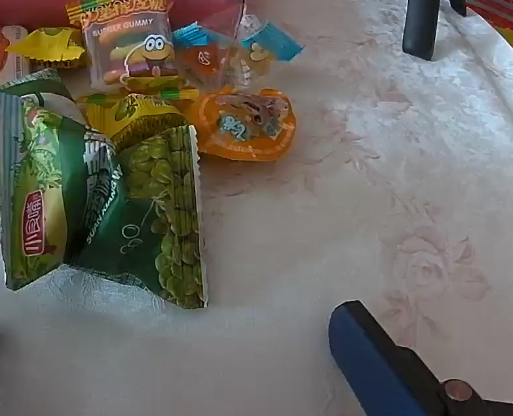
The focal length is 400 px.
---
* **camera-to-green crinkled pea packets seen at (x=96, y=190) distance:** 3.6 inches
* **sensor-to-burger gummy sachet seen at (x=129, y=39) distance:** 5.5 inches
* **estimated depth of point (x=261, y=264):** 5.0 inches
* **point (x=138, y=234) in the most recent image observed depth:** 3.8 inches
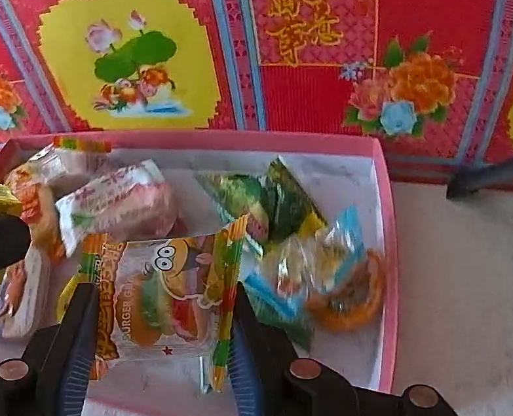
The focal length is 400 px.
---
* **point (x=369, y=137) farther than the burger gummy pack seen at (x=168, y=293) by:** 5.1 inches
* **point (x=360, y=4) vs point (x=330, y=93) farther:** point (x=330, y=93)
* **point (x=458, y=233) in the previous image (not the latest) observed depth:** 6.0 inches
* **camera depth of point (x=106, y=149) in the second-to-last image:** 3.6 inches
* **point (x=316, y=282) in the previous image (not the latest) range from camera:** 5.0 inches
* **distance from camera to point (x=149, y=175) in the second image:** 9.3 inches
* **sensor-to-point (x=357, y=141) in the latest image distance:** 9.5 inches
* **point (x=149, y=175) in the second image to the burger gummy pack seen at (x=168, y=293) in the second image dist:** 5.6 inches
